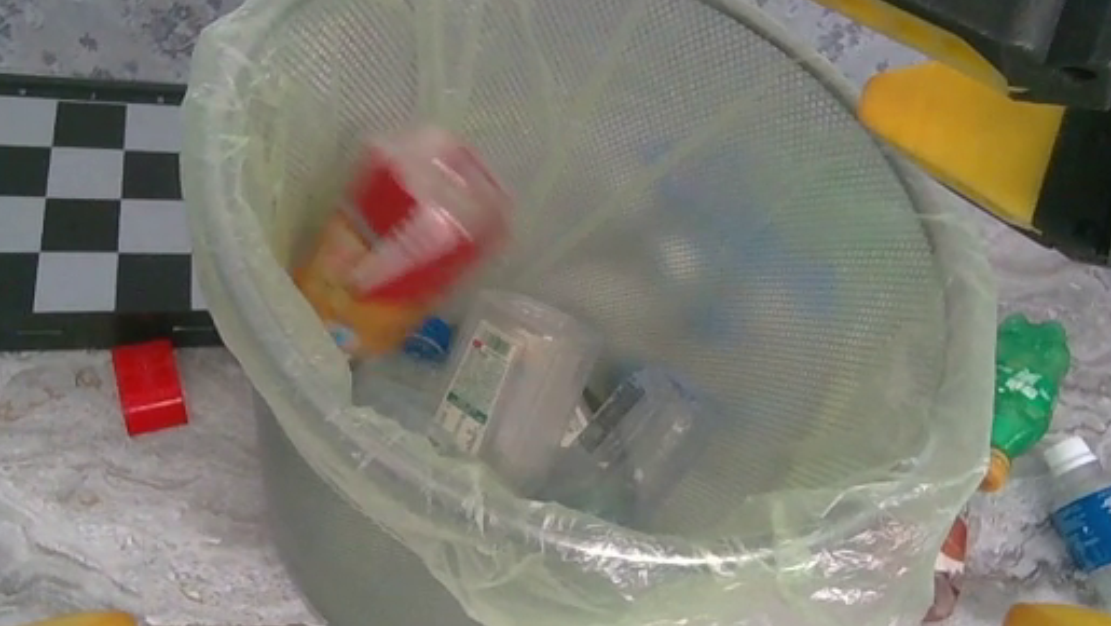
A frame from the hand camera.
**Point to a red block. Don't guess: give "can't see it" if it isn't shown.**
(149, 387)

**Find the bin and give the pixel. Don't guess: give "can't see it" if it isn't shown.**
(361, 575)

